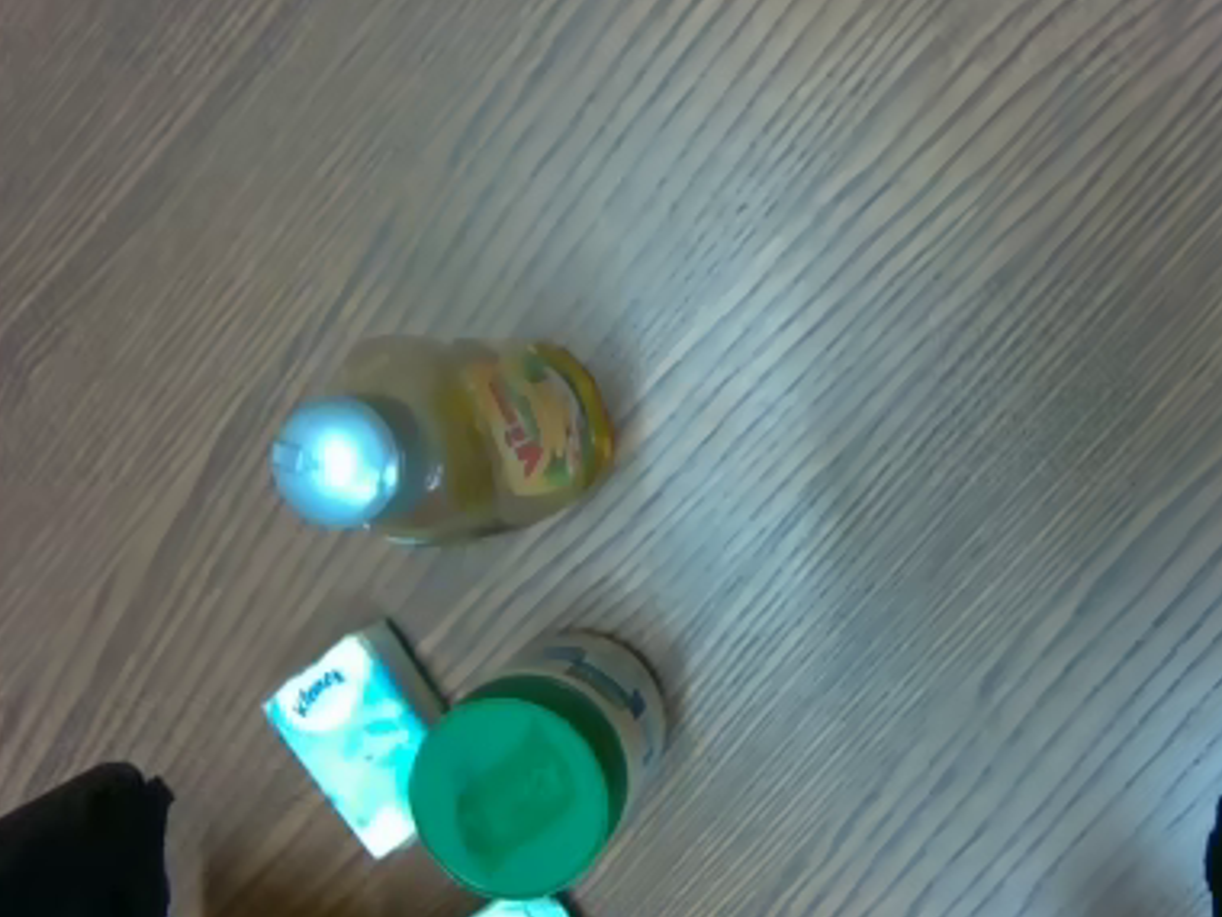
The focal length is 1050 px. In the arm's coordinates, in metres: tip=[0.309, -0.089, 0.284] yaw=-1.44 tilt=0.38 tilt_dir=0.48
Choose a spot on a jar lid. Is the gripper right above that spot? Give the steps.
Jar lid: pixel (512, 805)
Where the gripper would land: (827, 479)
Gap right in the picture ≈ -0.093 m
Gap up in the picture ≈ -0.095 m
Picture right, in the arm's axes = (cos(yaw), sin(yaw)) = (cos(-1.44), sin(-1.44)) = (0.130, -0.991)
Picture up, in the arm's axes = (-sin(yaw), cos(yaw)) = (0.991, 0.130)
Move = gap right × picture right + gap up × picture up = -0.093 × (0.130, -0.991) + (-0.095) × (0.991, 0.130) = (-0.106, 0.080) m
New position = tip + move = (0.309, -0.089) + (-0.106, 0.080) = (0.203, -0.009) m
Length of the move = √((-0.106)² + 0.080²) = 0.133 m
Lined up (within 0.02 m)? 0.133 ≥ 0.02, so no
